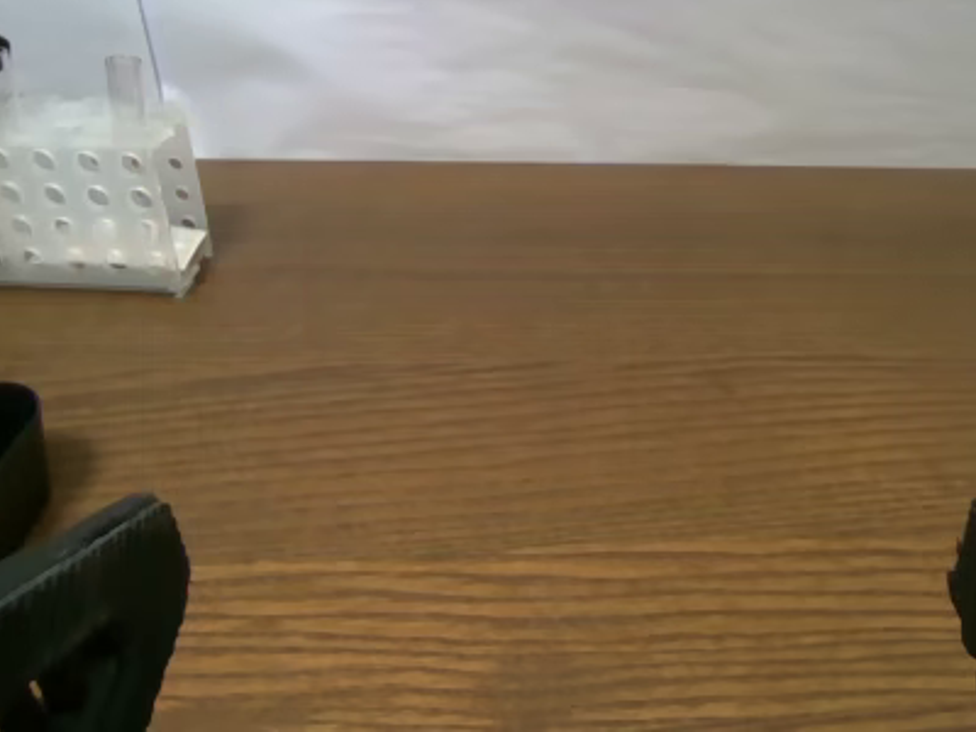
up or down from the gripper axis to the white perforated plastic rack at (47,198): down
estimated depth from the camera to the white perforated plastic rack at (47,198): 41.4 cm
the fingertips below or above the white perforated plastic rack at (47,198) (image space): below
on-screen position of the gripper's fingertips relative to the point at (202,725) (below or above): above
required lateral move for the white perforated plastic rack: left
